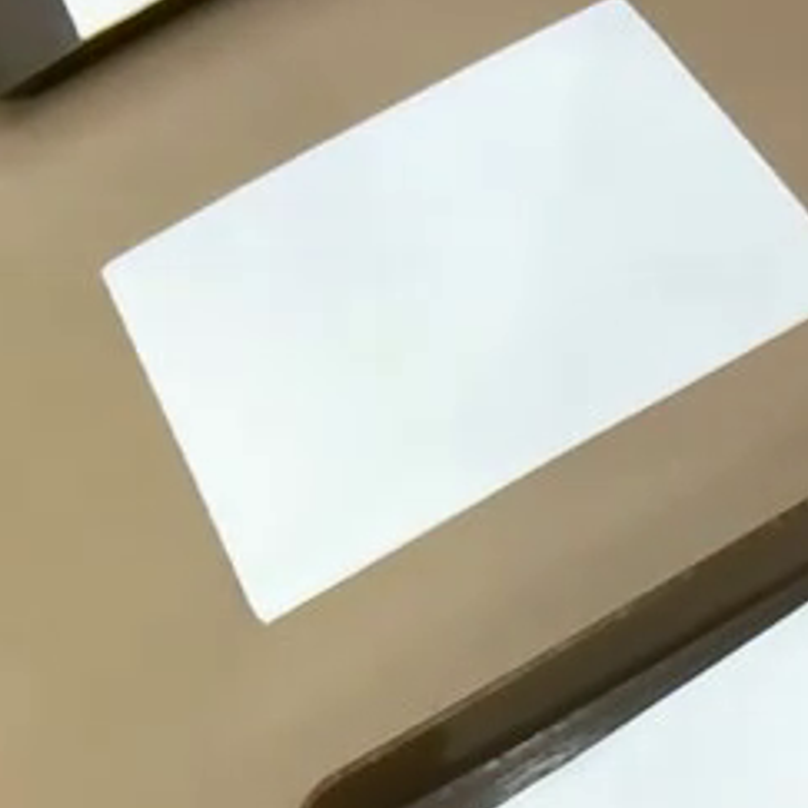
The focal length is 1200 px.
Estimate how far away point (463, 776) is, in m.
0.44
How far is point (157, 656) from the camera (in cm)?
48.4
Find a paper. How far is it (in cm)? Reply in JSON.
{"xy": [490, 274], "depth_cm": 53.0}
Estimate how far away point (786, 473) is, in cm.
47.4
